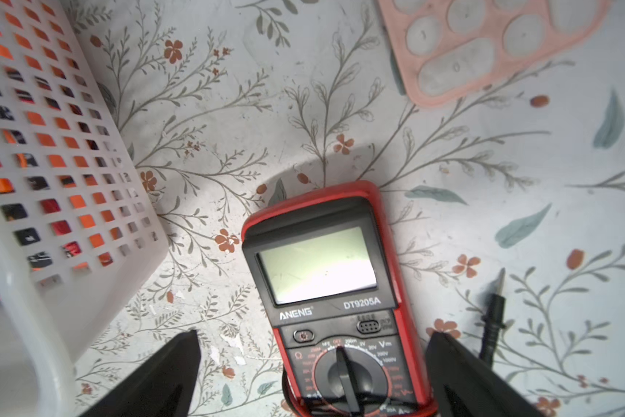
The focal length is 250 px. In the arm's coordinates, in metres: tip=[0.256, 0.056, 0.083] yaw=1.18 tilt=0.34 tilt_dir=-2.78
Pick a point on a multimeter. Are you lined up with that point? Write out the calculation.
Multimeter: pixel (320, 253)
Where the gripper would land: (338, 280)
Offset right in the image ~ -0.010 m
Offset up in the image ~ 0.014 m
Image right, in the arm's axes = (cos(yaw), sin(yaw)) = (cos(1.18), sin(1.18)) = (0.381, 0.925)
Image up, in the arm's axes = (-sin(yaw), cos(yaw)) = (-0.925, 0.381)
Move = offset right * image right + offset up * image up = -0.010 * (0.381, 0.925) + 0.014 * (-0.925, 0.381) = (-0.017, -0.004) m
Goal = tip + move = (0.256, 0.056) + (-0.017, -0.004) = (0.239, 0.052) m
Length of the move = sqrt((-0.017)**2 + (-0.004)**2) = 0.017 m
Lined up (within 0.02 m)? 0.017 < 0.02, so yes
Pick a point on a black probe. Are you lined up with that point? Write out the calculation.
Black probe: pixel (492, 318)
Where the gripper would land: (338, 280)
Offset right in the image ~ 0.092 m
Offset up in the image ~ -0.024 m
Image right, in the arm's axes = (cos(yaw), sin(yaw)) = (cos(1.18), sin(1.18)) = (0.381, 0.925)
Image up, in the arm's axes = (-sin(yaw), cos(yaw)) = (-0.925, 0.381)
Move = offset right * image right + offset up * image up = 0.092 * (0.381, 0.925) + (-0.024) * (-0.925, 0.381) = (0.057, 0.076) m
Goal = tip + move = (0.256, 0.056) + (0.057, 0.076) = (0.313, 0.132) m
Length of the move = sqrt(0.057**2 + 0.076**2) = 0.095 m
Lined up (within 0.02 m)? 0.095 >= 0.02, so no
